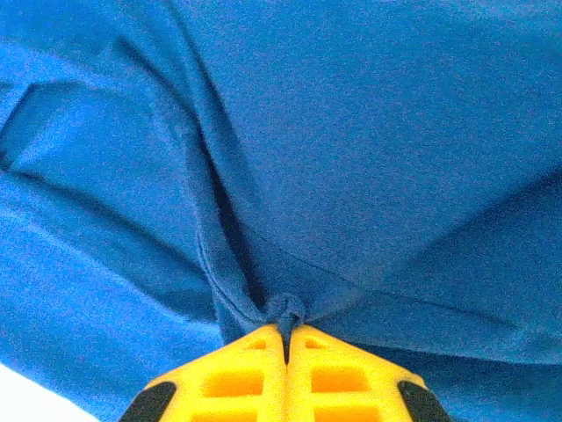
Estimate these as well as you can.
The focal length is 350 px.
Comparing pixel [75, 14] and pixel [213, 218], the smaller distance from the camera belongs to pixel [213, 218].
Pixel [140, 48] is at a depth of 6.2 inches.
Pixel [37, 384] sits 8.4 inches from the camera.
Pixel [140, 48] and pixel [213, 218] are 3.5 inches apart.
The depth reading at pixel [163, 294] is 6.1 inches.
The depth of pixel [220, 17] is 5.5 inches.
